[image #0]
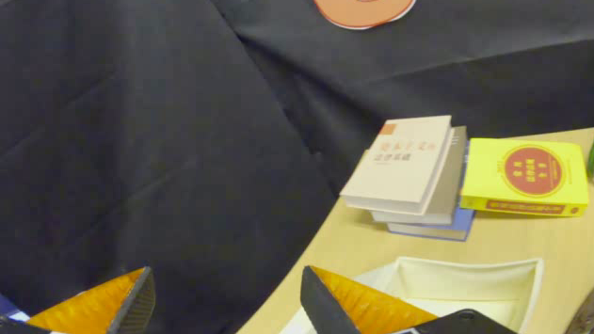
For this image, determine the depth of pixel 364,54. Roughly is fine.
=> 80 cm.
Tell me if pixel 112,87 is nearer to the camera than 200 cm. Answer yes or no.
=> Yes.
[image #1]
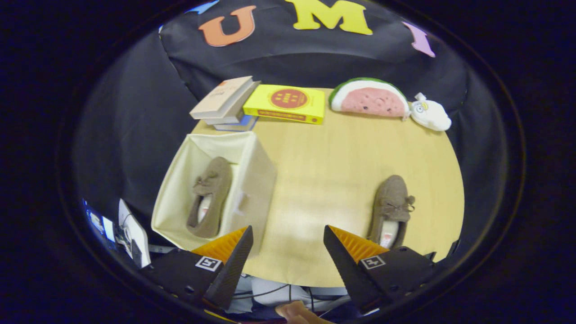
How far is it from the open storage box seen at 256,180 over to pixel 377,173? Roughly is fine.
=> 31 cm.
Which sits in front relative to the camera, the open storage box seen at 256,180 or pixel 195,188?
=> The open storage box seen at 256,180.
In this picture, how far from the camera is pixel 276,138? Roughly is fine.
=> 45 cm.
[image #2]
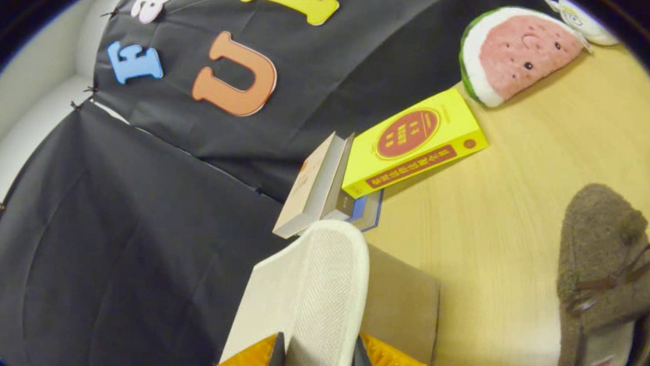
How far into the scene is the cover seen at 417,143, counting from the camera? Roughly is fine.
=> 38 cm.
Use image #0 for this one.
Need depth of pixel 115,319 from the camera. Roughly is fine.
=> 8 cm.
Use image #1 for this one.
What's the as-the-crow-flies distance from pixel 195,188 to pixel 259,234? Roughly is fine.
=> 21 cm.
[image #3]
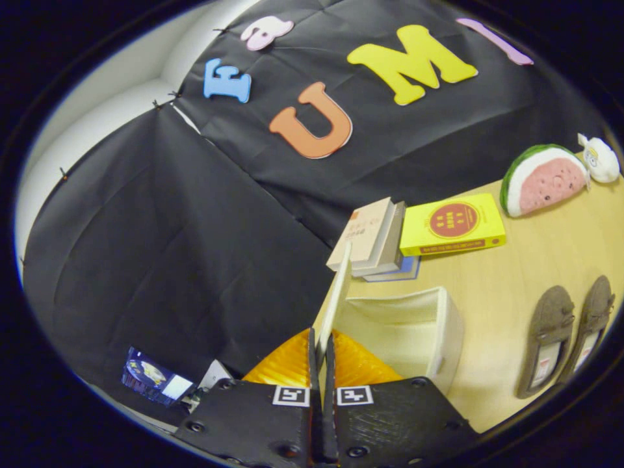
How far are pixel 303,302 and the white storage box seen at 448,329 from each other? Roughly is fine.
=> 94 cm.
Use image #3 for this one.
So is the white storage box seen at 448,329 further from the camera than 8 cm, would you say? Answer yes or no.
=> Yes.
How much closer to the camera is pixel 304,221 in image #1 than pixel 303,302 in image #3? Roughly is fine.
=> 77 cm.
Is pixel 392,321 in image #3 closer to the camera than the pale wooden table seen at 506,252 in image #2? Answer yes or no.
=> No.
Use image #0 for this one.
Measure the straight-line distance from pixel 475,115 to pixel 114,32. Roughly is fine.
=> 108 cm.
